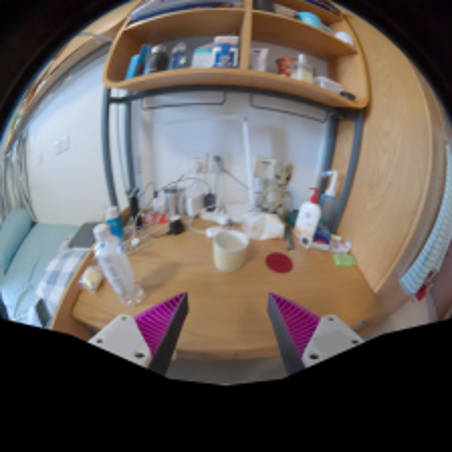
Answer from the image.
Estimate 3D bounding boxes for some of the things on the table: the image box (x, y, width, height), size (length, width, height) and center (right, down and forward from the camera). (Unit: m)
- white cup: [214, 230, 34, 42]; [0.091, 0.087, 0.081]; [0.013, 0.071, 0.476] m

